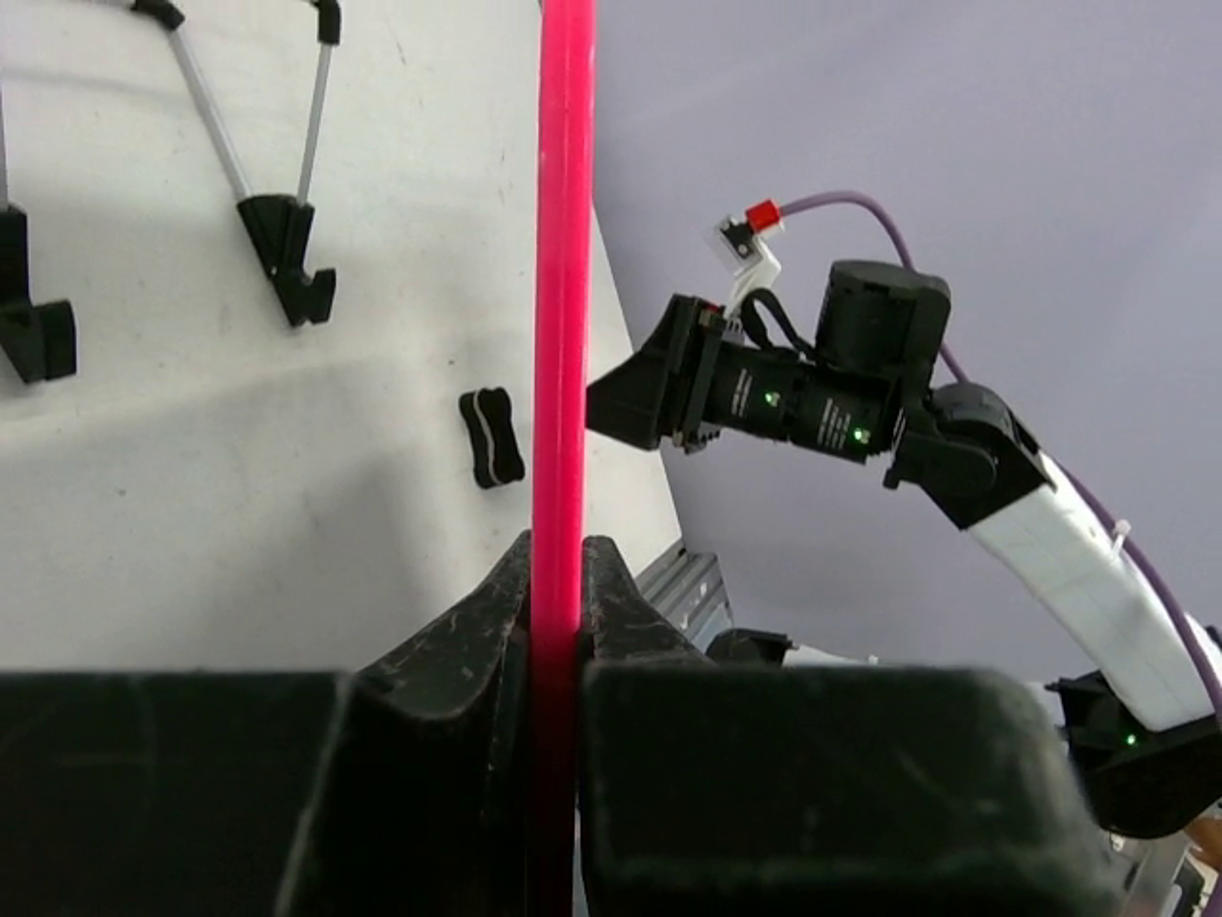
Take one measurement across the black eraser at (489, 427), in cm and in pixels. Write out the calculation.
True span ≈ 7.1 cm
Endpoints: (481, 388), (502, 483)
Apparent span = sqrt((502 - 481)^2 + (483 - 388)^2) = 97 px
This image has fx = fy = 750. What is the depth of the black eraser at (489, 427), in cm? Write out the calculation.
Depth = focal length * true span / apparent span = 750 * 7.1 / 97 = 54.9 cm
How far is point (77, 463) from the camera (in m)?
0.308
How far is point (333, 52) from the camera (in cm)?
49.6
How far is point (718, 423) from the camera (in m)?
0.500
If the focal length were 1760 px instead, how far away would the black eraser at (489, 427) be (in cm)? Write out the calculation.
Depth = focal length * true span / apparent span = 1760 * 7.1 / 97 = 128.8 cm
